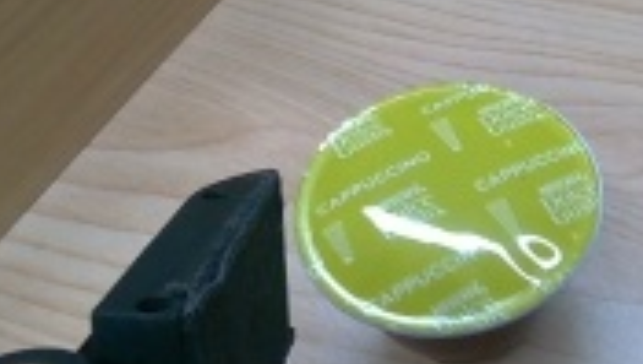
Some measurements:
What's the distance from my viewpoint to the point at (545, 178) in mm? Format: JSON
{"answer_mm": 132}

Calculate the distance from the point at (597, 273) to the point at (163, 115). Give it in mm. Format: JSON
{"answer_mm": 121}

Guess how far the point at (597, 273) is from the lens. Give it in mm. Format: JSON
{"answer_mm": 160}

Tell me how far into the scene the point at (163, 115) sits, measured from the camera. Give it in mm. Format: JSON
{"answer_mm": 220}

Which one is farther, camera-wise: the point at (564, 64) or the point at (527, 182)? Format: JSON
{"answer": "point at (564, 64)"}

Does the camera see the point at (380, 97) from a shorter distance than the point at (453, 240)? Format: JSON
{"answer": false}

